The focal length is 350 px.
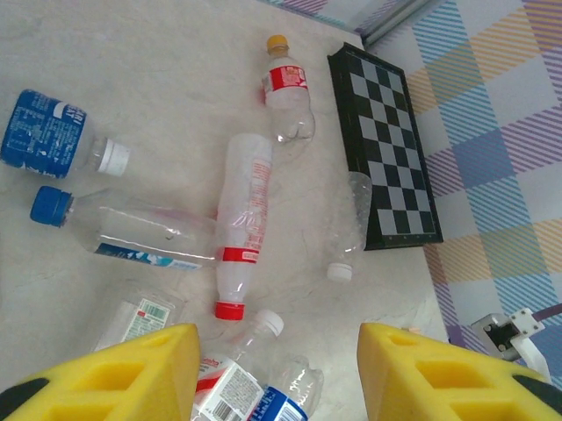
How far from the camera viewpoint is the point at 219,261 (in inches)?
14.39

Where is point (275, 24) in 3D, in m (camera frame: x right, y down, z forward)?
(-0.001, -0.306, 0.557)

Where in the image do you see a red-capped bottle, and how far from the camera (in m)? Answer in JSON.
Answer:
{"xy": [247, 229], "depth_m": 0.367}

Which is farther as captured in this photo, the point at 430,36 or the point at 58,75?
the point at 430,36

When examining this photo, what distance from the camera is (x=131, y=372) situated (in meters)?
0.070

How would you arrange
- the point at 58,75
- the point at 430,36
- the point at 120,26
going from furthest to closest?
the point at 430,36 > the point at 120,26 > the point at 58,75

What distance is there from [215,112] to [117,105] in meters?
0.120

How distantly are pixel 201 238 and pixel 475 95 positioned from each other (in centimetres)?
58.3

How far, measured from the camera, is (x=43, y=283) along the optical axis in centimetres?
28.8

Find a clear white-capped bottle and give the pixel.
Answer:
[352, 229]

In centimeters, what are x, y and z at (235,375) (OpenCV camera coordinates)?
(-3.6, 14.6, 30.6)

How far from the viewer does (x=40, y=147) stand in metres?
0.257

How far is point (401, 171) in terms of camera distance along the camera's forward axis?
601mm

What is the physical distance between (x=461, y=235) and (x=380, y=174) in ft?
0.830

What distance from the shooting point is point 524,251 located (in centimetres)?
59.7

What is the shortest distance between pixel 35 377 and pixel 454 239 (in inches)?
29.17

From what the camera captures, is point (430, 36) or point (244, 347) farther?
point (430, 36)

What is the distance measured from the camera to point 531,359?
28.4cm

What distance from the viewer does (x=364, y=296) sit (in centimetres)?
52.5
